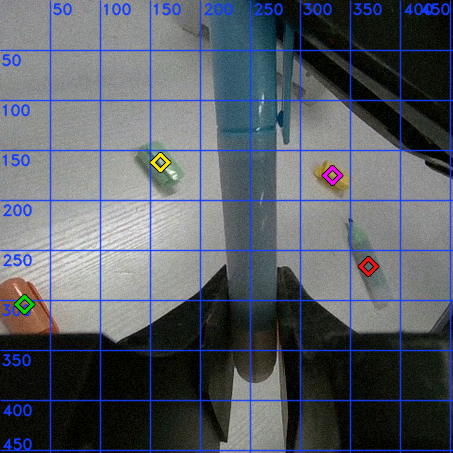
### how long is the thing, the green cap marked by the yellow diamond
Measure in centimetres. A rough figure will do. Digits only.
4

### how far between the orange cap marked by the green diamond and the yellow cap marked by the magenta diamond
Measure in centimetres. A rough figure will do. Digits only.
33

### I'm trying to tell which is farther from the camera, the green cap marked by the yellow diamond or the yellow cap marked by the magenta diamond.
yellow cap

